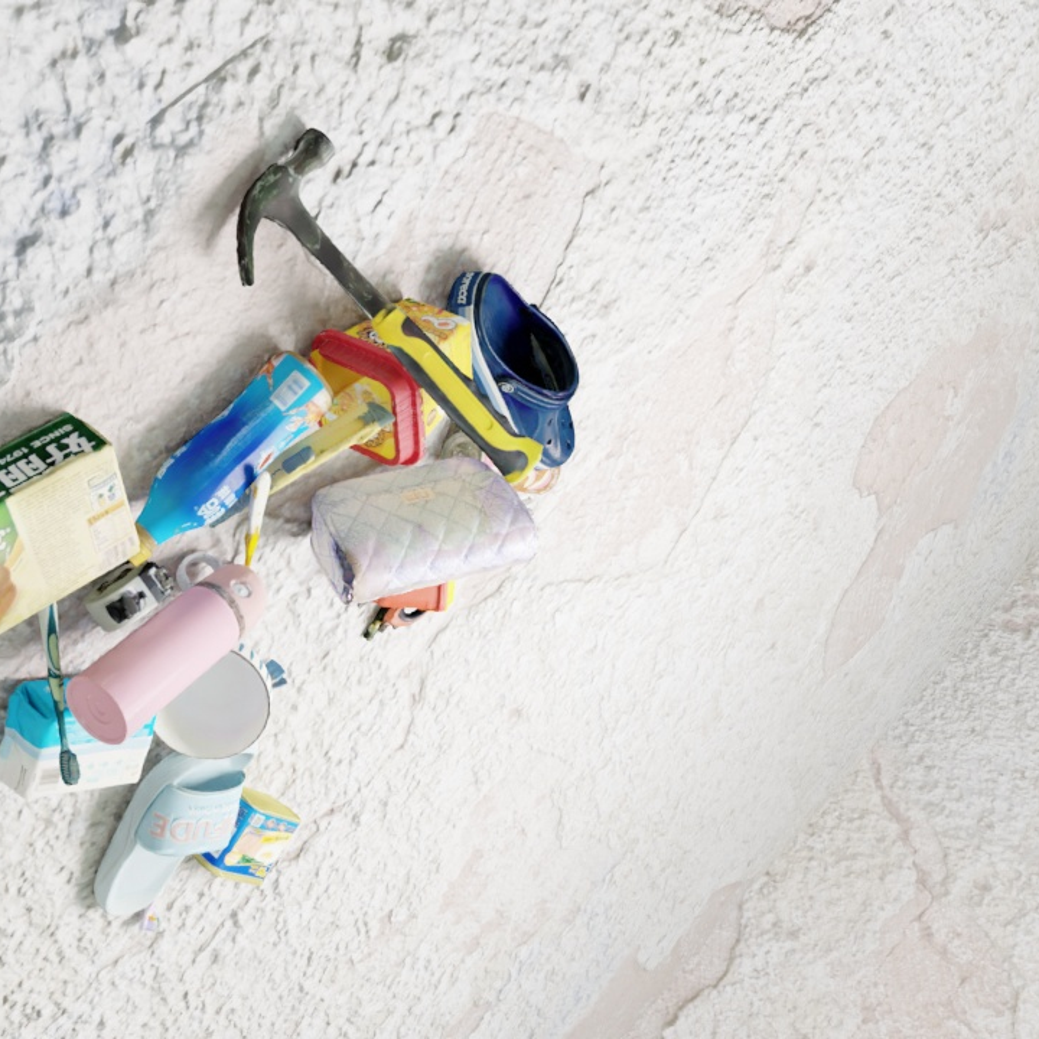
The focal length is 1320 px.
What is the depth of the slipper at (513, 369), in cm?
128.4
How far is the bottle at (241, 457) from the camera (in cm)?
109.8
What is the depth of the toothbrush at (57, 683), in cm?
106.7
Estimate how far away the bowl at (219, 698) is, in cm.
121.9
